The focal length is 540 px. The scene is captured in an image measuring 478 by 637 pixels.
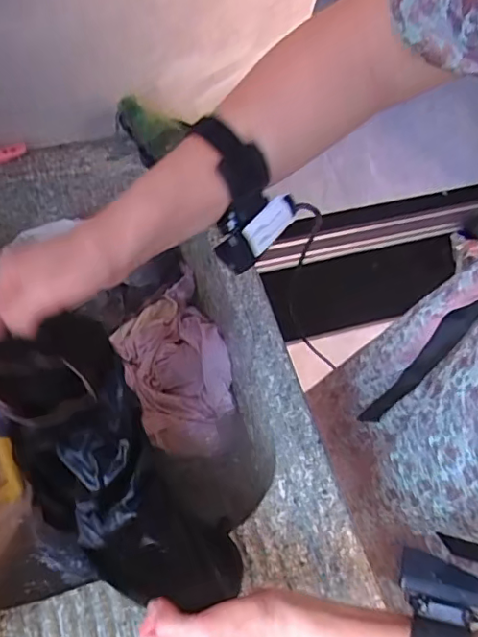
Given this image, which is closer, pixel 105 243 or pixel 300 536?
pixel 105 243

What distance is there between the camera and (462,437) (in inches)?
19.38

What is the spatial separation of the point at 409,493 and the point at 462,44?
0.436 metres

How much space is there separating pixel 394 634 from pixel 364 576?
0.160 m

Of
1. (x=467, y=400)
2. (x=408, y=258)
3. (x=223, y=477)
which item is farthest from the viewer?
(x=408, y=258)

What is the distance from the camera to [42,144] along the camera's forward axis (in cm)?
67.8

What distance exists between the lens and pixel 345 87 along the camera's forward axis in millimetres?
420

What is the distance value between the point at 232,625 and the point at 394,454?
1.086 feet

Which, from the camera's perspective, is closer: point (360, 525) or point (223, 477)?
point (223, 477)

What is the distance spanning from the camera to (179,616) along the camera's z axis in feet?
1.153

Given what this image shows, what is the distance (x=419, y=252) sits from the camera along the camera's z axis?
1.782 m

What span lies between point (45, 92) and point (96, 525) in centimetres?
48.4

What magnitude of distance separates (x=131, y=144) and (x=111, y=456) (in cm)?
41.0

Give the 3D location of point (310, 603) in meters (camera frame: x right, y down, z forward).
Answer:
(0.050, 0.207, 0.370)

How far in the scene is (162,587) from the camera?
408 millimetres

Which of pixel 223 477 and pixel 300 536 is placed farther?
pixel 223 477

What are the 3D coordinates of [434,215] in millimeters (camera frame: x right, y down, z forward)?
(603, -304, 1876)

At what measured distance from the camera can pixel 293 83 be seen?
40.2cm

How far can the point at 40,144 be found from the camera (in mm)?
677

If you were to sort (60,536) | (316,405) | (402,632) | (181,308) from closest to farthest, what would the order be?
1. (402,632)
2. (60,536)
3. (181,308)
4. (316,405)

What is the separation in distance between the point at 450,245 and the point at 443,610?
62.33 inches

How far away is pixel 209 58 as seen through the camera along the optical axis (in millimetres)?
663

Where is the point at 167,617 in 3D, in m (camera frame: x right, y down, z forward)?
(-0.051, 0.214, 0.352)
